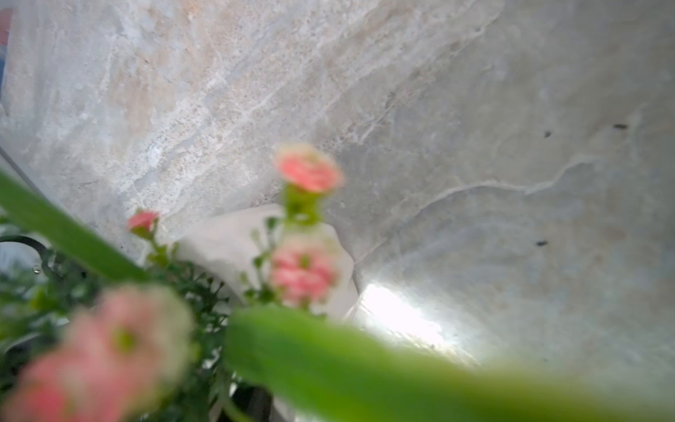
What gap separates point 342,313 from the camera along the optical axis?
14.1 cm

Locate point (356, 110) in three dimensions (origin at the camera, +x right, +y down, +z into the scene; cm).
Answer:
(0.9, -4.5, 13.3)

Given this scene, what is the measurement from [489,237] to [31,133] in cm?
36.8

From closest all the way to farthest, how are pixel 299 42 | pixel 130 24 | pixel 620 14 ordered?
pixel 620 14
pixel 299 42
pixel 130 24

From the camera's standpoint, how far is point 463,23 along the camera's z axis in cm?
11.5

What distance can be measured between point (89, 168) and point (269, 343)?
8.97 inches

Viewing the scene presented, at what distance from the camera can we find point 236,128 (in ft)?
0.514

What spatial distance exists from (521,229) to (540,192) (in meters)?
0.015

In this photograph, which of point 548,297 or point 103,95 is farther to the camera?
point 103,95

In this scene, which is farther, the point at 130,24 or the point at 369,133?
the point at 130,24

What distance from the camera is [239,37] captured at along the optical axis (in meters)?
0.149

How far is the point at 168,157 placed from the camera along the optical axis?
0.581 ft

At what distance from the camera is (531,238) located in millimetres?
116

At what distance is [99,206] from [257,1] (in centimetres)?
19.0

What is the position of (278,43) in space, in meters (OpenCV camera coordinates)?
(-0.031, -0.082, 0.142)

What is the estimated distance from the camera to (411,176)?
0.128 metres

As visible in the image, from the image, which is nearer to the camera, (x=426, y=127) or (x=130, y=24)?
(x=426, y=127)

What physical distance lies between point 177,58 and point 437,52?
0.151 m

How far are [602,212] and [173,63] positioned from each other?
227 millimetres

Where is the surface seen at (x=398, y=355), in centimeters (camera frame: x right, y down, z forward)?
(1.9, 4.2, 8.7)

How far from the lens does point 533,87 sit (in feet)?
0.363

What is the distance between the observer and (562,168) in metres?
0.111

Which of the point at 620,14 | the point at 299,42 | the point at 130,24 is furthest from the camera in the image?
the point at 130,24
